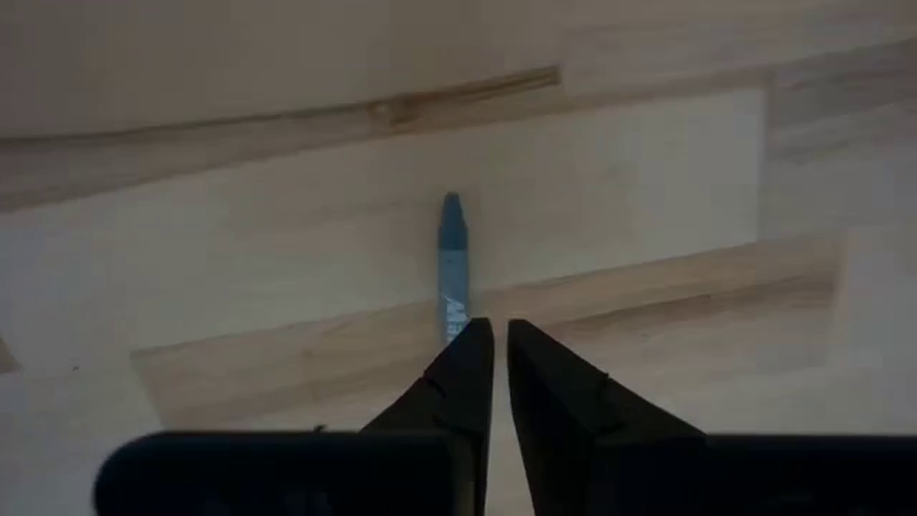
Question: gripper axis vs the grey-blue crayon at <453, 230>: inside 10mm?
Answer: nope

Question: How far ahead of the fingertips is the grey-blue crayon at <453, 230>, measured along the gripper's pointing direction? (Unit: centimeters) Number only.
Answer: 1.8

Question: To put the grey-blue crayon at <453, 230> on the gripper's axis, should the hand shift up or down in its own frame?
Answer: up

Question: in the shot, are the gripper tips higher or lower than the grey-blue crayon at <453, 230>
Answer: lower

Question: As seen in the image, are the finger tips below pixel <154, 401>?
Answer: nope

